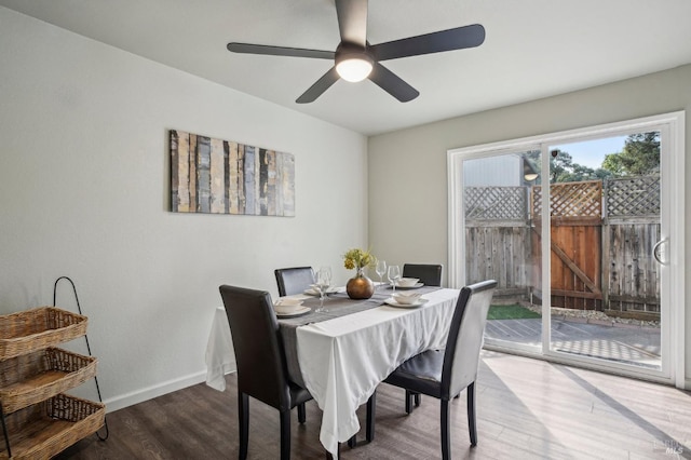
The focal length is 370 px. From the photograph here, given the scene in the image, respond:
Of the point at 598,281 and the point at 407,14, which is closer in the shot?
the point at 407,14

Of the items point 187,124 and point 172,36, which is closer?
point 172,36

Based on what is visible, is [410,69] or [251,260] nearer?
[410,69]

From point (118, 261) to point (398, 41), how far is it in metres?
2.36

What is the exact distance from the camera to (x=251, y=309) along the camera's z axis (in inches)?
70.7

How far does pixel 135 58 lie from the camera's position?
2738 mm

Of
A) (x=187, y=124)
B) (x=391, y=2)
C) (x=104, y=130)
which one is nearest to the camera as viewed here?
(x=391, y=2)

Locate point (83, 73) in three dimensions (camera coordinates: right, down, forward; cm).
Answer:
(-176, -105, 250)

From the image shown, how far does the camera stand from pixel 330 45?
8.55 feet

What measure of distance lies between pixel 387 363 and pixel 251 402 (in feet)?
4.33

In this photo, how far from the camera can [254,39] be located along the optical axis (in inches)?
99.7

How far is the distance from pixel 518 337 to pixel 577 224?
1.28 meters

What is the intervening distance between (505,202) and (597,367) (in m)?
1.74

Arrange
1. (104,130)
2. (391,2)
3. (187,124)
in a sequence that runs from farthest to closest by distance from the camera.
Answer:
(187,124)
(104,130)
(391,2)

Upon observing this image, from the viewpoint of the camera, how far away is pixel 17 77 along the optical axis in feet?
7.32

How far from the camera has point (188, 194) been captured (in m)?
3.02

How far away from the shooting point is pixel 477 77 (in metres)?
3.10

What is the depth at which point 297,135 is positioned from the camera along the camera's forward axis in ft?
13.1

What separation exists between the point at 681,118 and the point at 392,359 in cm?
301

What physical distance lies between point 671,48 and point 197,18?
10.6 feet

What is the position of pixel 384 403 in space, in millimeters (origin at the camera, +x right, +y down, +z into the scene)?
(284, 1251, 2684)

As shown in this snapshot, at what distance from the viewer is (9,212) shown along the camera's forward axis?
2.19 m

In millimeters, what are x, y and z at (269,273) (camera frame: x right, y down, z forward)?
(-751, 431, 3668)
